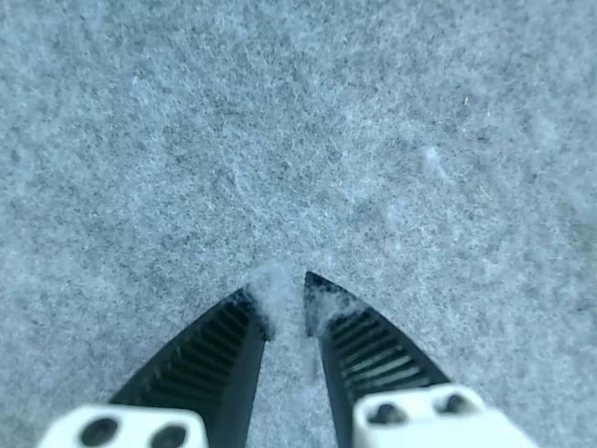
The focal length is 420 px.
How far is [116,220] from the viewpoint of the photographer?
14.5cm

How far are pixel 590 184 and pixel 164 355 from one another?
0.142 meters

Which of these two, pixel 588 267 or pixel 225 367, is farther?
pixel 588 267

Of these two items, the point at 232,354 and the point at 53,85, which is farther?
the point at 53,85

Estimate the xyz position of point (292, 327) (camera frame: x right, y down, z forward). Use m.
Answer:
(-0.002, 0.037, 0.150)

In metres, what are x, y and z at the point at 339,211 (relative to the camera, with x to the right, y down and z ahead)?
(0.014, -0.004, 0.143)

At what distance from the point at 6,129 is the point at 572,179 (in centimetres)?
18.8

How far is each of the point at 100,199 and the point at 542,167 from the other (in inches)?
5.84

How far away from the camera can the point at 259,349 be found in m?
0.122

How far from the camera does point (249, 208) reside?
0.143 metres

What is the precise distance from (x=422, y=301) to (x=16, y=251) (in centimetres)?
14.2

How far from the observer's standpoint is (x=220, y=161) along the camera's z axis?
141mm

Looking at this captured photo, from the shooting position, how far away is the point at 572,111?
137 millimetres

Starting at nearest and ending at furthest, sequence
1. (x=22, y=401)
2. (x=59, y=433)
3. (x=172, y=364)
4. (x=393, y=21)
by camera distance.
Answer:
(x=59, y=433) < (x=172, y=364) < (x=393, y=21) < (x=22, y=401)

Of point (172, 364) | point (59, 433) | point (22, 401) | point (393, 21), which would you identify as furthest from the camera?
point (22, 401)

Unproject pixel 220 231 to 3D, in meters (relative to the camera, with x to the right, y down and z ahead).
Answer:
(-0.027, 0.002, 0.145)

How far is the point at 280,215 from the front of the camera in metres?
0.144

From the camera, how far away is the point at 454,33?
13.3 centimetres

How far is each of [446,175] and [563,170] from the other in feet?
0.127

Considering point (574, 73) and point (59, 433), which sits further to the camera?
point (574, 73)

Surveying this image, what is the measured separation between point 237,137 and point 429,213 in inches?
2.73

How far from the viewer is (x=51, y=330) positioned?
151 mm

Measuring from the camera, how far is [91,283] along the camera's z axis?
5.85 inches
